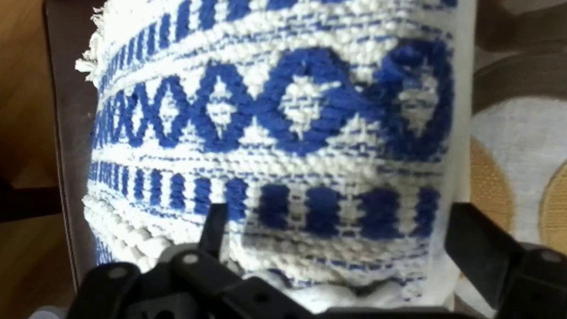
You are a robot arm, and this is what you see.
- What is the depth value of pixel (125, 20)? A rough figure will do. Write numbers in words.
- twenty-seven centimetres
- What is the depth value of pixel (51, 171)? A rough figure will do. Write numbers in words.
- one hundred eight centimetres
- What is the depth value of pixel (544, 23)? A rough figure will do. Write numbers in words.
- twenty-one centimetres
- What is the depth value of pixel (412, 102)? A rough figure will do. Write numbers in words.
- fourteen centimetres
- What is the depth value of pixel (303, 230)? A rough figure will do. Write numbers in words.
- fifteen centimetres
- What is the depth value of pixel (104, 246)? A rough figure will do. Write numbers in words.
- twenty-eight centimetres
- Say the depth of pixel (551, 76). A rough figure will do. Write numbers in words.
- twenty centimetres
